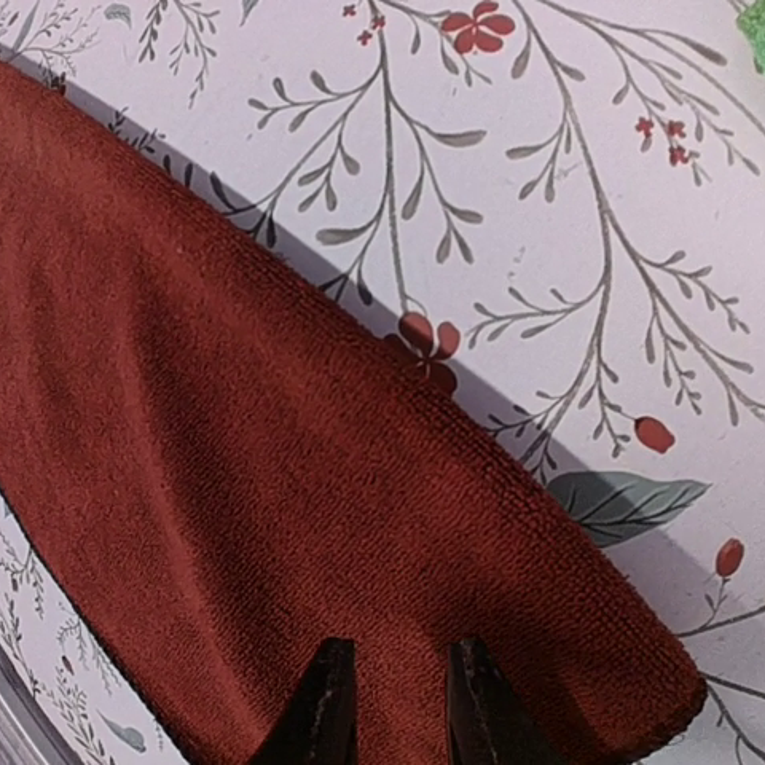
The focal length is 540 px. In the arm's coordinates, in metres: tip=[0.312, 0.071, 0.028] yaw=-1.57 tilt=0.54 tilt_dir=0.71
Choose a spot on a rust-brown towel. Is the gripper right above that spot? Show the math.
Rust-brown towel: at (239, 486)
Spot straight below the gripper: (428, 620)
Gap right in the image ≈ -0.047 m
Gap up in the image ≈ 0.027 m
Image right, in the arm's axes = (cos(yaw), sin(yaw)) = (cos(-1.57), sin(-1.57)) = (0.001, -1.000)
Image up, in the arm's axes = (-sin(yaw), cos(yaw)) = (1.000, 0.001)
Move = gap right × image right + gap up × image up = -0.047 × (0.001, -1.000) + 0.027 × (1.000, 0.001) = (0.027, 0.047) m
Target = tip + move = (0.312, 0.071) + (0.027, 0.047) = (0.339, 0.118) m
Distance to move = √(0.027² + 0.047²) = 0.054 m
Lined up (within 0.02 m)? 0.054 ≥ 0.02, so no
